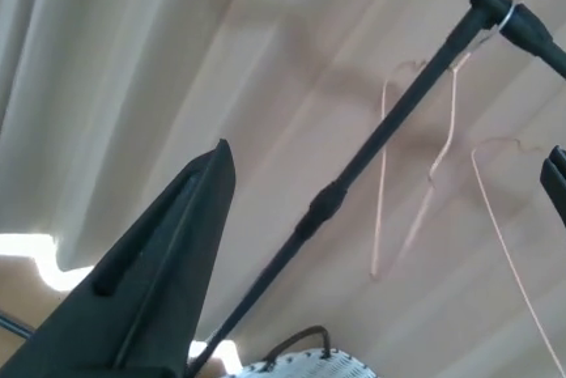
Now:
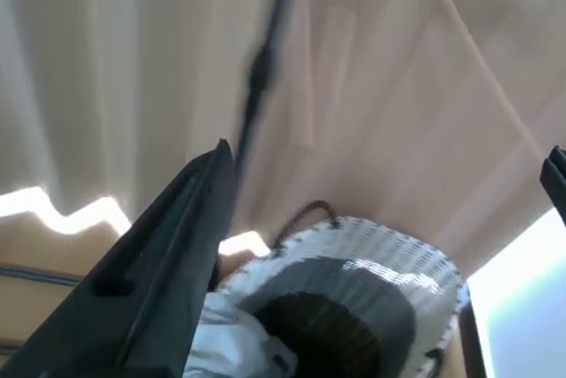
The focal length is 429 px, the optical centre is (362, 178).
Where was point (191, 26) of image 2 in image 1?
[263, 145]
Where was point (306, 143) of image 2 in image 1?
[317, 269]
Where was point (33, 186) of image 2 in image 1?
[46, 233]
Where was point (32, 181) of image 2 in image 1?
[48, 228]
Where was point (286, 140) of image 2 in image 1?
[300, 261]
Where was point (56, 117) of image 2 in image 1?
[110, 181]
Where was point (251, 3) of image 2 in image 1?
[319, 142]
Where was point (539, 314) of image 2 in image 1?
out of view
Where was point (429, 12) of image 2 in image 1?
[460, 190]
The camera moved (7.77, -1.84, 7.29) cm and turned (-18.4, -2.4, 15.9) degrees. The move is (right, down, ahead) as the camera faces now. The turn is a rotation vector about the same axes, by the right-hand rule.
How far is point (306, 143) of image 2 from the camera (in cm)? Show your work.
In image 1: (317, 269)
Lens distortion: small
Corrected for the turn = (317, 269) rotated by (18.4, 2.4, -15.9) degrees = (343, 138)
Shift in x = 343 - 306 = 37 px
Pixels from centre = 343 - 362 = -19 px
Depth = (focal length × move right - pixels from centre × move ahead) / shift = (429 × 7.77 - (-19) × 7.29) / 37 = (3333.33 - (-138.51)) / 37 = 3471.84 / 37 = 93.8 cm
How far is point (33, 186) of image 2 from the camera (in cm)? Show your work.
In image 1: (46, 233)
Lens distortion: too large to triangulate
Depth ≈ 96.8 cm
